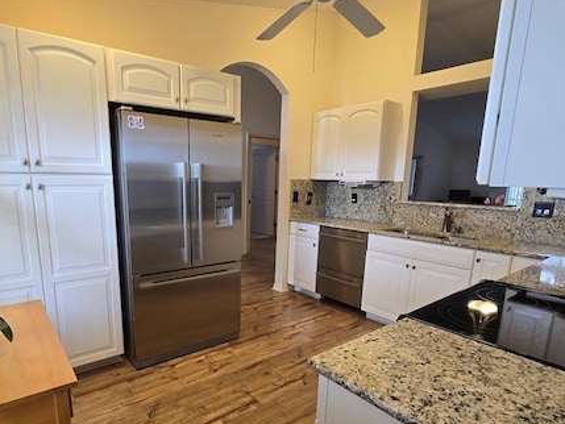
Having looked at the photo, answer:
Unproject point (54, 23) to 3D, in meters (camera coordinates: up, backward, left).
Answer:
(1.41, -2.57, 1.73)

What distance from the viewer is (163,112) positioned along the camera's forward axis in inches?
101

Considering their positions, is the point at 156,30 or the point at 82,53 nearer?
the point at 82,53

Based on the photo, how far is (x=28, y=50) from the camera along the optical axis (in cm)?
192

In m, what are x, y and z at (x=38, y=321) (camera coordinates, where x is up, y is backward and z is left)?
(-0.48, -1.33, 1.06)

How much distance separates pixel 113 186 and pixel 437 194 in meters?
7.23

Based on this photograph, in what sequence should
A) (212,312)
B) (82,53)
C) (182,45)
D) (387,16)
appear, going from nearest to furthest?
(82,53) → (212,312) → (182,45) → (387,16)

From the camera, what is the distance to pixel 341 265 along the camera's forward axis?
373 centimetres

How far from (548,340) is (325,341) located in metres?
2.04

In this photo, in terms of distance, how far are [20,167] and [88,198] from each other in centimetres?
41

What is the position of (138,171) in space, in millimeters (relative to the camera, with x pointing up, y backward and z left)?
(263, -2271, 985)

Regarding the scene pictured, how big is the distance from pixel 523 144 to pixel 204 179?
2.14m

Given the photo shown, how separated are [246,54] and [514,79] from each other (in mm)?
3339

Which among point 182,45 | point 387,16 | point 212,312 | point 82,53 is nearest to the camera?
point 82,53

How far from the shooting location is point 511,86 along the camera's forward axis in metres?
0.71

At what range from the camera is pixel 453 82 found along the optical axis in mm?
3397

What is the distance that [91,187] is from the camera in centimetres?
217

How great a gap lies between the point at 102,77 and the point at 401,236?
106 inches

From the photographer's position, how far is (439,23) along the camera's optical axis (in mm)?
4500

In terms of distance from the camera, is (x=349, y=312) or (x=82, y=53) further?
(x=349, y=312)

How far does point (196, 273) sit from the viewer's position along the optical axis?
2.62m

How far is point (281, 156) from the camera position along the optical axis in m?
4.26

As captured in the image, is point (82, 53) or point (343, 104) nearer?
point (82, 53)
